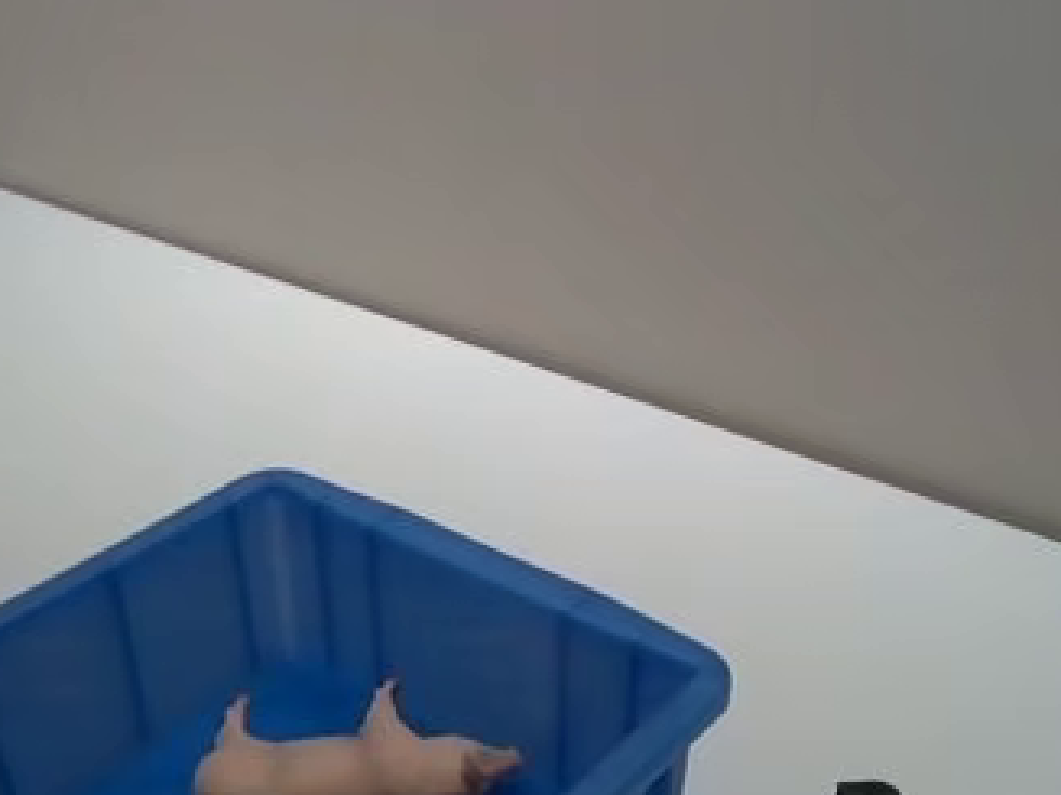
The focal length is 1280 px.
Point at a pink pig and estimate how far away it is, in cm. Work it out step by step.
Pixel: (381, 780)
Edge pixels: (203, 762), (515, 766)
Span in the image = √((515 - 203)² + (766 - 762)²) = 312 px
Physical span ≈ 8.9 cm
Distance = focal length × physical span / span in the image = 1280 × 8.9 / 312 = 36.5 cm
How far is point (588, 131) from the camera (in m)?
0.578
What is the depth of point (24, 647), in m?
0.356
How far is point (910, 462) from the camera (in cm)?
55.3
